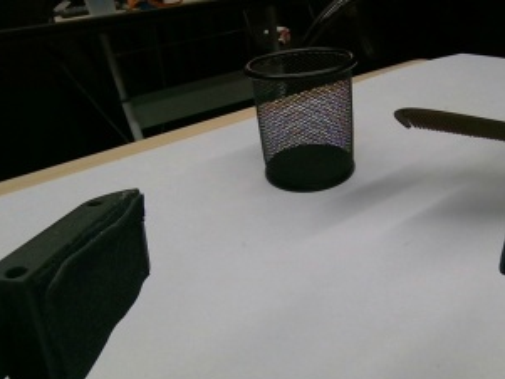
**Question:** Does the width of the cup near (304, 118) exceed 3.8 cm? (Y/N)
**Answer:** Y

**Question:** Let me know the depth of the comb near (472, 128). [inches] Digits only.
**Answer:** 9.7

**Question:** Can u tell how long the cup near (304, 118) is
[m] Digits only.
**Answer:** 0.121

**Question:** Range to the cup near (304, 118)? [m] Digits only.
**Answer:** 0.279

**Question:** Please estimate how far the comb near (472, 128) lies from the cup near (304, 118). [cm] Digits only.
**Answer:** 11.9

